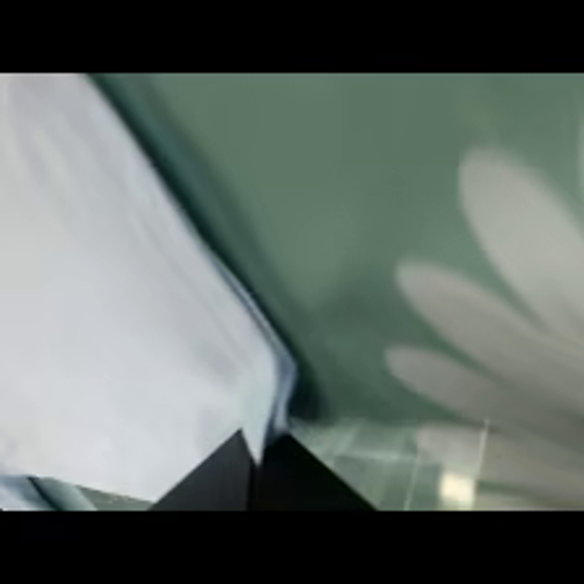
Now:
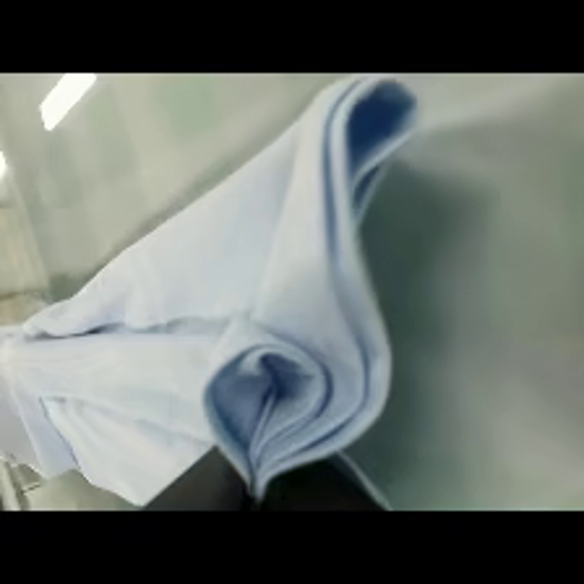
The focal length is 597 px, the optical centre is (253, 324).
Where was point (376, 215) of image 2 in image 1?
out of view
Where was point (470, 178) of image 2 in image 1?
out of view
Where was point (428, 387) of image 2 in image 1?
out of view
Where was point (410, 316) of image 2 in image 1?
out of view
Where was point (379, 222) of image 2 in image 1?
out of view
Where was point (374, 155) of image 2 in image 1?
out of view
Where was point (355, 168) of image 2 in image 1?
out of view
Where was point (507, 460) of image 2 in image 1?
out of view
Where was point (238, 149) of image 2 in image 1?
out of view
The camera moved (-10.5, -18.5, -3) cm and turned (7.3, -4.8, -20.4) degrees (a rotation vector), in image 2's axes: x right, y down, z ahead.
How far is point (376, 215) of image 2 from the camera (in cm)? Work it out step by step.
Match in image 1: out of view, so can't triangulate
Estimated depth ≈ 17.8 cm
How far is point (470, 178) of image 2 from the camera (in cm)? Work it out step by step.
Match in image 1: out of view, so can't triangulate
Estimated depth ≈ 15.0 cm
